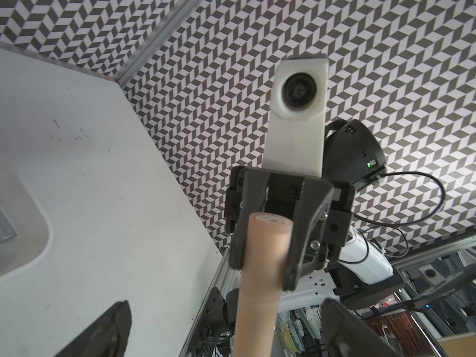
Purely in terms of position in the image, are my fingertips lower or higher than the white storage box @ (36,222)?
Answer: In the image, the fingertips appear lower than the white storage box @ (36,222).
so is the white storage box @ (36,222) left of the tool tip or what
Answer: yes
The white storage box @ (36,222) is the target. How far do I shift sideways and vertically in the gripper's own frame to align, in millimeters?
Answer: It's 265mm left and 83mm down in the gripper's frame.
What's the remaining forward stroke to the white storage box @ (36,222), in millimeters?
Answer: Still 181mm.
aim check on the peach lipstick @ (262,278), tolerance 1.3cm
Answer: no
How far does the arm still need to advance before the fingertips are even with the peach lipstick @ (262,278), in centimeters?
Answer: About 1.2cm, forward only.
